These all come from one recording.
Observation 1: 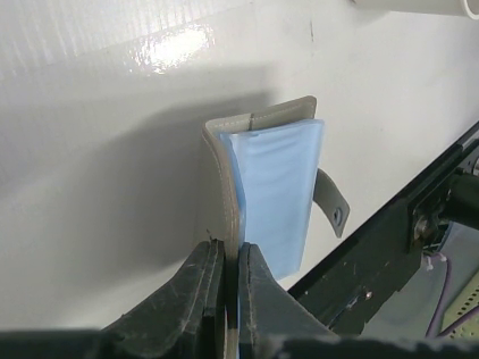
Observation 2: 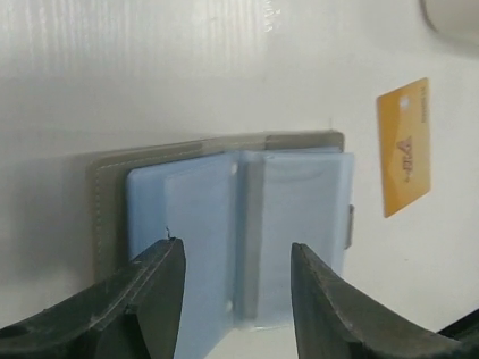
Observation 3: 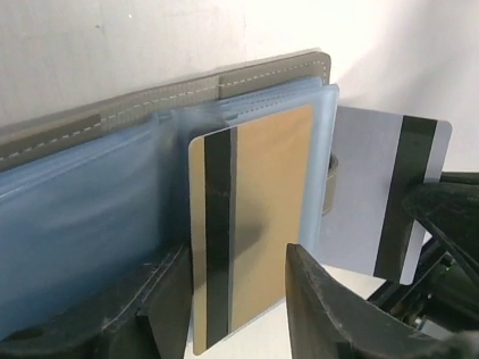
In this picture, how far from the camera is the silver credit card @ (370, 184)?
Roughly 19.4 cm from the viewpoint.

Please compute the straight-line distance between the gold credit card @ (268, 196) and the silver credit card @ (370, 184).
It's about 6.0 cm.

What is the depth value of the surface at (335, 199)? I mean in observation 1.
It's 24.7 cm away.

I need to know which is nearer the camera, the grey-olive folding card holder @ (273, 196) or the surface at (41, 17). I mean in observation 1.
The surface at (41, 17) is nearer the lens.

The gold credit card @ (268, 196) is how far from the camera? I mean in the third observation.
It's roughly 15.8 cm from the lens.

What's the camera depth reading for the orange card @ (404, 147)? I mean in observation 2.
It's 29.9 cm away.

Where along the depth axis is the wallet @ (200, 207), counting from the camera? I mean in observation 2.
Estimated at 19.1 cm.

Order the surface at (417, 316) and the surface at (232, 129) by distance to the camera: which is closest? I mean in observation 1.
The closer one is the surface at (232, 129).

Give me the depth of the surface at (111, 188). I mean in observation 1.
I'd say 20.9 cm.

